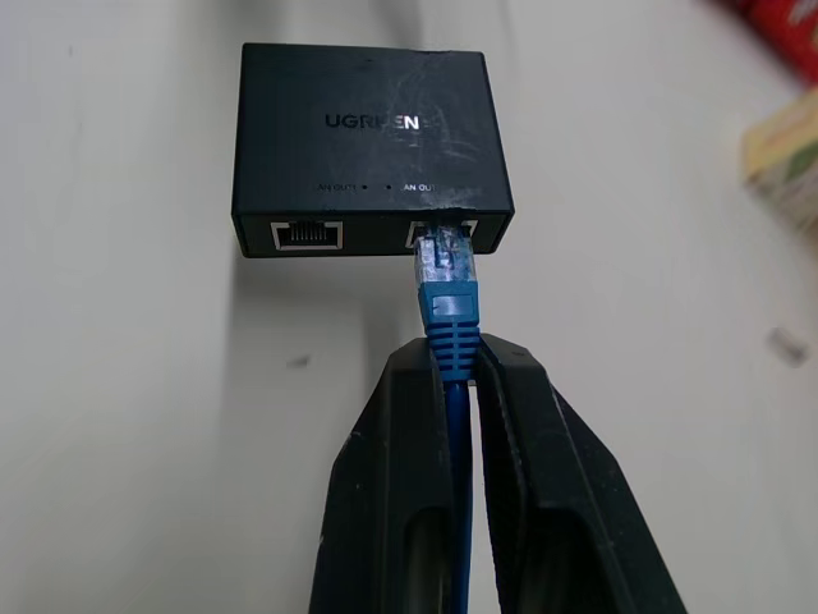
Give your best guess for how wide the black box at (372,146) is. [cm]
approximately 5.9 centimeters

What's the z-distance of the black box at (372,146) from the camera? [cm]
approximately 10.8 centimeters

